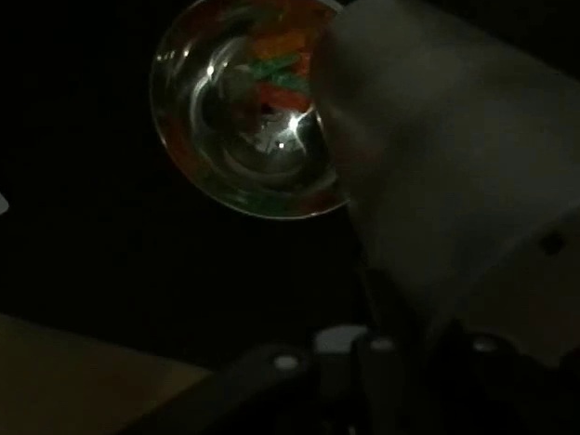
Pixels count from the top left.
Operator: Report the depth value at the surface at (51, 419).
Robot: 0.479 m.
Operator: Tell me the distance between the camera and the surface at (513, 143).
Robot: 0.141 m.
Operator: Depth estimate for the tall frosted cup seen at (502, 132), please.
Robot: 0.145 m.
Operator: Please compare the surface at (178, 127) and the surface at (441, 238) and say which is nearer to the camera.
Robot: The surface at (441, 238).
Operator: Work out whether the surface at (129, 410) or the surface at (508, 230) is the more distant one.
Robot: The surface at (129, 410).
